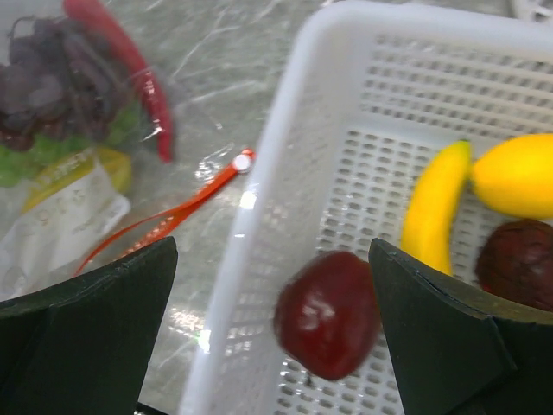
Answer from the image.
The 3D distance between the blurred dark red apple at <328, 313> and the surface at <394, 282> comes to 4.2 inches.
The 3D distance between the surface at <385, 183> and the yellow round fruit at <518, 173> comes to 3.9 inches.
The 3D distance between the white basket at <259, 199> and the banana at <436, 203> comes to 5.5 inches.
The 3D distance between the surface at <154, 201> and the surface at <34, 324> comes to 10.5 inches.
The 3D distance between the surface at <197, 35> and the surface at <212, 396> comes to 13.3 inches.
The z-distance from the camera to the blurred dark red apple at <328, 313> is 8.4 inches.
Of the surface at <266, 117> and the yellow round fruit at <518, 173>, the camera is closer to the yellow round fruit at <518, 173>.
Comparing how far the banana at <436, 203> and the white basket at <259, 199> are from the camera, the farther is the banana.
